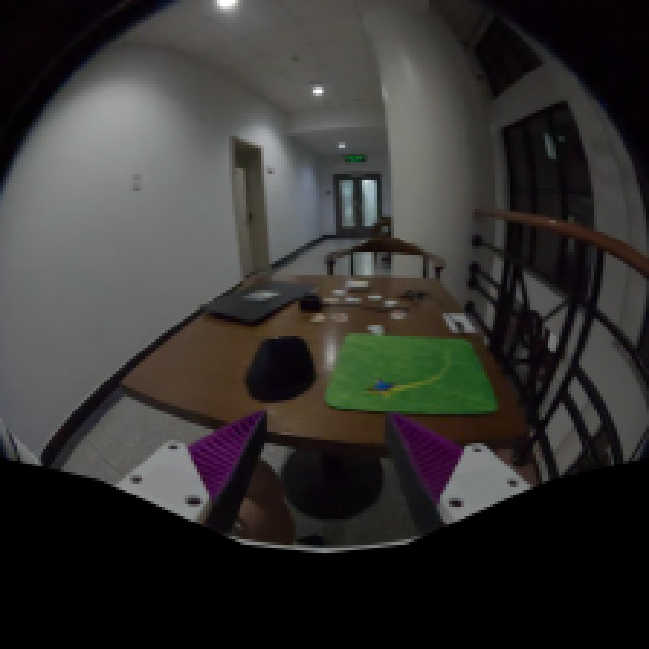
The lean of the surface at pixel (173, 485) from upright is 69°.
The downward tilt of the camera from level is 26°.
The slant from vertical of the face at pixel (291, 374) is 44°.
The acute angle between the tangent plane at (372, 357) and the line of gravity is 89°.
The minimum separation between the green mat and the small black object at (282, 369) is 24 mm.
